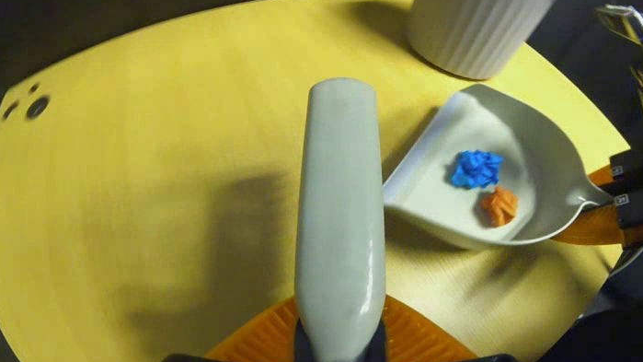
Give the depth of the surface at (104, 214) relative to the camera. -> I'd say 0.200m.
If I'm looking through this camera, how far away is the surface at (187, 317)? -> I'd estimate 0.176m.
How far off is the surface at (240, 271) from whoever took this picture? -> Its depth is about 0.197m.
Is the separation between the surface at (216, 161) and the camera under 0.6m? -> yes
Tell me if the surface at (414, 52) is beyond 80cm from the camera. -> no
